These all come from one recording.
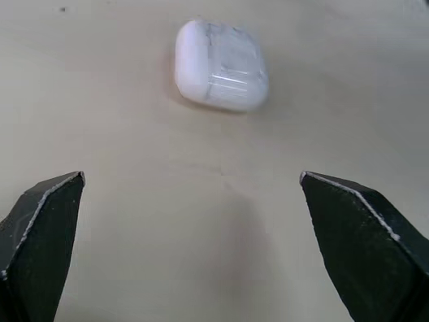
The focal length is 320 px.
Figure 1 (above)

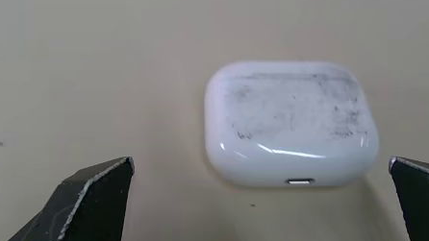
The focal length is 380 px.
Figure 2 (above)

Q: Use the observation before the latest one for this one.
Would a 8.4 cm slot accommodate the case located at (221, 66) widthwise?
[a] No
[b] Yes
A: b
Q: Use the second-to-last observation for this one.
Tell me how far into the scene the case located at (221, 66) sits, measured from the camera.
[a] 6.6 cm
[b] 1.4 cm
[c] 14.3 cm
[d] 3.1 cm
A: c
